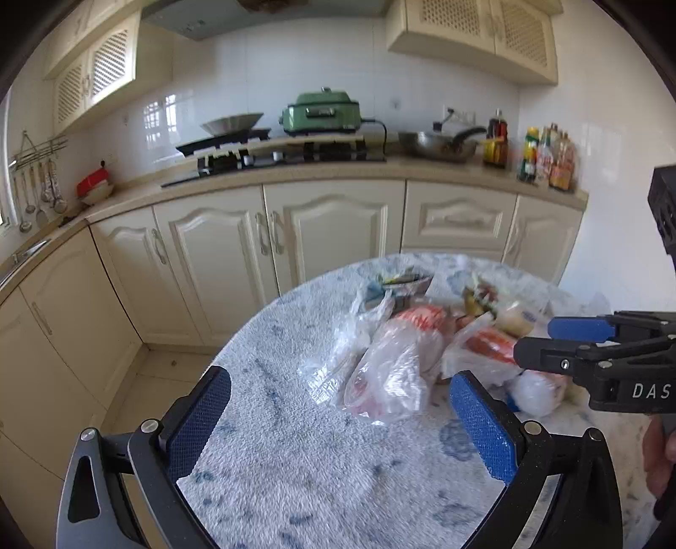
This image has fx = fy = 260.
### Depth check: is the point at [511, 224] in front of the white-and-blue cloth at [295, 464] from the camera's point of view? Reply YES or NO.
NO.

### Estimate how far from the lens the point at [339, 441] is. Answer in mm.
191 mm.

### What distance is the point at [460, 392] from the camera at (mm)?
100 mm.

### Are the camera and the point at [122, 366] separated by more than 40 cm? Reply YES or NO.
YES.

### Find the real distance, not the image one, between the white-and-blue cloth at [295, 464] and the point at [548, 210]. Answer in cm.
109.2 cm.

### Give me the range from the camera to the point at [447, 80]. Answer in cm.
87.2 cm.

